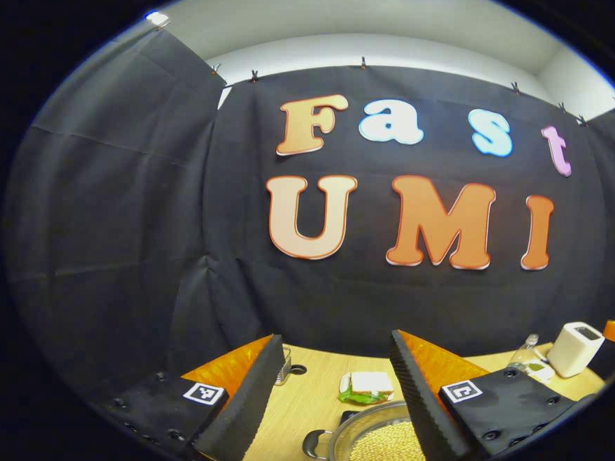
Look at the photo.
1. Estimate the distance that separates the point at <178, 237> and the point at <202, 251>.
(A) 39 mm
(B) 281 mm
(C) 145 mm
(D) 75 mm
(C)
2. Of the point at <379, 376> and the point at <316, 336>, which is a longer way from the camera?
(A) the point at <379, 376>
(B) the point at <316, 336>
(B)
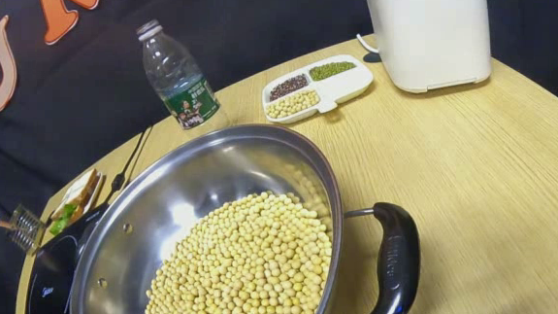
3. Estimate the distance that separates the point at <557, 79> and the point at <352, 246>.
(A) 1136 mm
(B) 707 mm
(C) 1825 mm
(B)
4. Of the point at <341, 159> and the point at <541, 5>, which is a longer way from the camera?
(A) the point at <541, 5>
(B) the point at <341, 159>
(A)
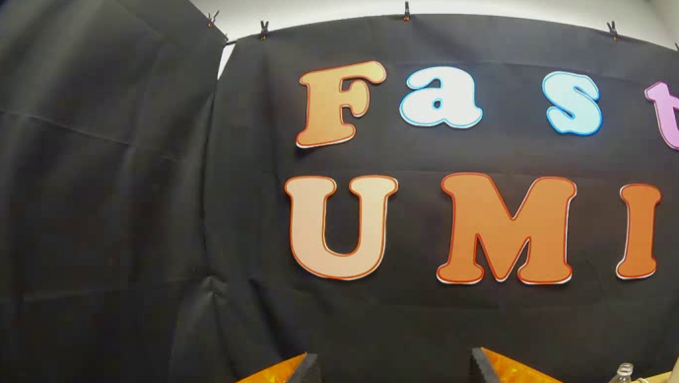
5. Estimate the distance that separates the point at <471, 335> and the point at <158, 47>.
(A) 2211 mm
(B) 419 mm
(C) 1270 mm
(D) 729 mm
(C)
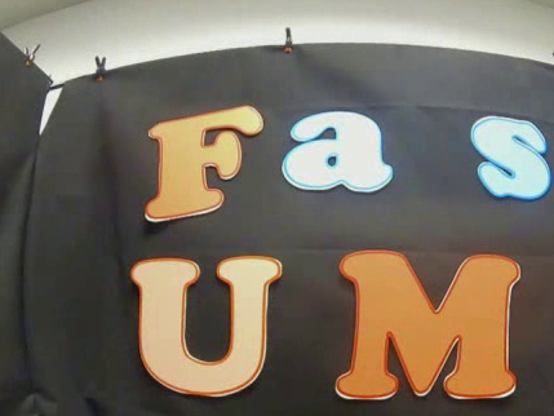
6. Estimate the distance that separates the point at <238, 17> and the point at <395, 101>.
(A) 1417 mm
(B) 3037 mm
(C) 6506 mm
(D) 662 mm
(D)
